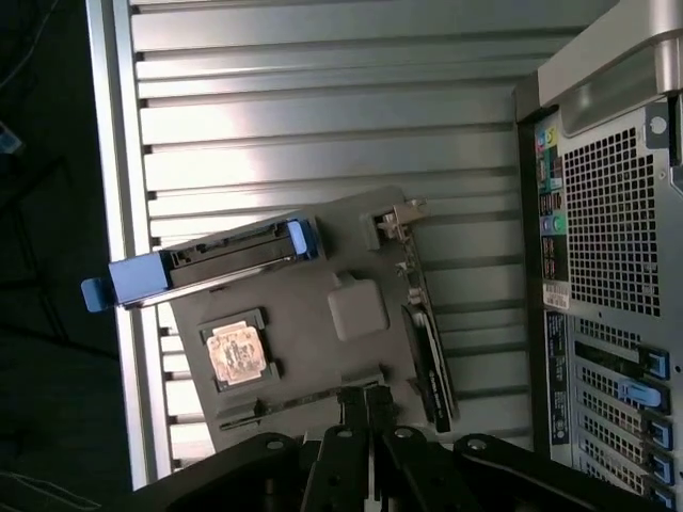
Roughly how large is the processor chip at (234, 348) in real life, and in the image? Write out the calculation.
Physical size ≈ 4.7 cm
Opposite edges: (229, 326), (243, 381)
Size in the image = √((243 - 229)² + (381 - 326)²) = 57 px
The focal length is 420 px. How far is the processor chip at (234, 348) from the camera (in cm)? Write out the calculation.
Distance = focal length · physical size / size in the image = 420 · 4.7 / 57 = 34.6 cm
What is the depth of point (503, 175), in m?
0.375
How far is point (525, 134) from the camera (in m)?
0.354
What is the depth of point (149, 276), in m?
0.207
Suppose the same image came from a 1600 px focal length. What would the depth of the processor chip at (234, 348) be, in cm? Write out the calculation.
Distance = focal length · physical size / size in the image = 1600 · 4.7 / 57 = 131.9 cm
